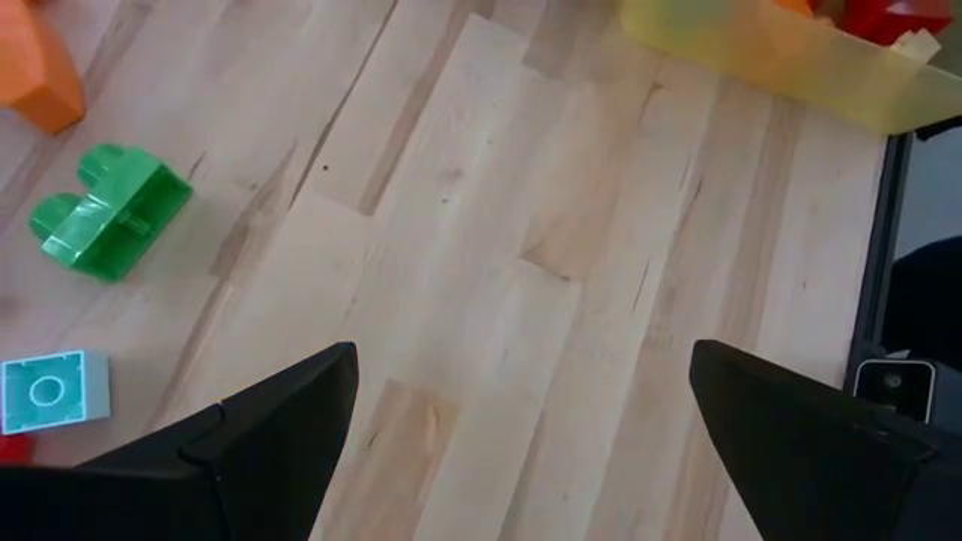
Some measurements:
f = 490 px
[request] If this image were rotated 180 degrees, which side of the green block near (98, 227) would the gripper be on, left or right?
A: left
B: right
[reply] A
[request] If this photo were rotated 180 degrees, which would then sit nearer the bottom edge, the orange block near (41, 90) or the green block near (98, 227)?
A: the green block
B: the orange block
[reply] B
